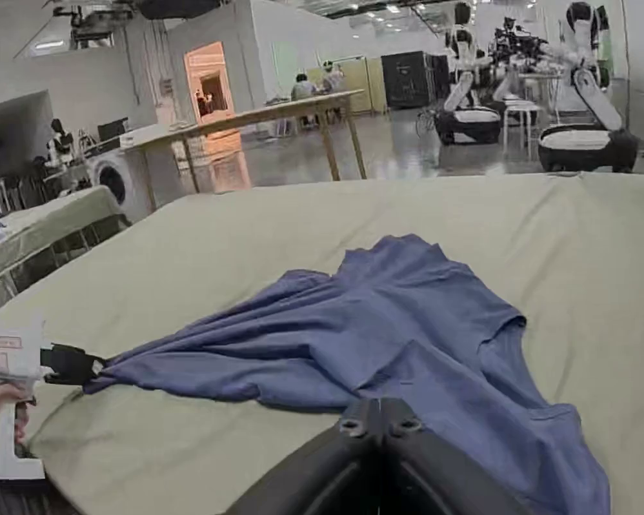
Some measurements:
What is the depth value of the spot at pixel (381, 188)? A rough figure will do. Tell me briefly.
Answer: Maybe 1.11 m.
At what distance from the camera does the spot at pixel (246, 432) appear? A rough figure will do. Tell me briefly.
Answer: Roughly 0.37 m.
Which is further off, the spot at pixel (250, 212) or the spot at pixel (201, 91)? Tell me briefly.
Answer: That would be the spot at pixel (201, 91).
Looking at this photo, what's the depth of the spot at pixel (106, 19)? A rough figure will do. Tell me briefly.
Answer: Its depth is about 5.75 m.
